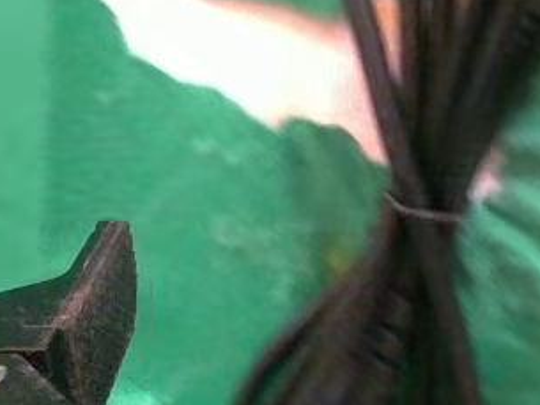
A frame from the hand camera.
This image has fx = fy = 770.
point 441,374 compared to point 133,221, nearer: point 441,374
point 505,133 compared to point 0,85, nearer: point 505,133
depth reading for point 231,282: 8.4 in
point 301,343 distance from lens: 7.9 in
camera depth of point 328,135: 7.8 in
